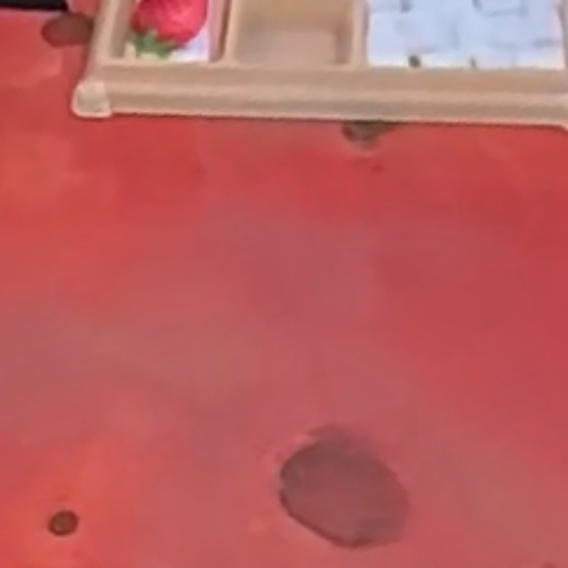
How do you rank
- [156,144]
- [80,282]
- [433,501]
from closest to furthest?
[433,501]
[80,282]
[156,144]

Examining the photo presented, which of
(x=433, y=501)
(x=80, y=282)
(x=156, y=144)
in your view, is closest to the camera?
(x=433, y=501)

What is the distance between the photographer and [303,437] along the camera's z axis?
0.283m

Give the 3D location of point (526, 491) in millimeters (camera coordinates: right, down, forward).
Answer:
(49, 42, 272)

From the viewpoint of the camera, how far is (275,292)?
1.014 feet

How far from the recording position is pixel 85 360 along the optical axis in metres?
0.297

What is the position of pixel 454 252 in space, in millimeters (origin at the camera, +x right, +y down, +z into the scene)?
(40, -7, 322)

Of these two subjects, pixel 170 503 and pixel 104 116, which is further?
pixel 104 116

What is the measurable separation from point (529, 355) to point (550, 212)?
0.165 ft

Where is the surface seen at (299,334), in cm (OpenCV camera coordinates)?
(0.3, 1.2, 30.2)

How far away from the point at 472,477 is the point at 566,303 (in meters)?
0.057

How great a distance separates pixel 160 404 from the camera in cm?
28.9

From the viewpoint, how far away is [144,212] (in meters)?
0.332

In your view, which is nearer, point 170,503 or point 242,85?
point 170,503

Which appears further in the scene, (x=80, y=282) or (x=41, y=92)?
(x=41, y=92)

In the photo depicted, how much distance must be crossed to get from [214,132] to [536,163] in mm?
83

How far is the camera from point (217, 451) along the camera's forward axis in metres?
0.282

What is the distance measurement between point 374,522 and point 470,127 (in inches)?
5.02

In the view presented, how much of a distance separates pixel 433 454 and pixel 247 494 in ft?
0.130

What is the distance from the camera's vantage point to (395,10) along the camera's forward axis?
0.367 metres

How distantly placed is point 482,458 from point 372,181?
92 mm

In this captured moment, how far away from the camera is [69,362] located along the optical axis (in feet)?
0.971

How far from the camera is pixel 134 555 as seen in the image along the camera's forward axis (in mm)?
264
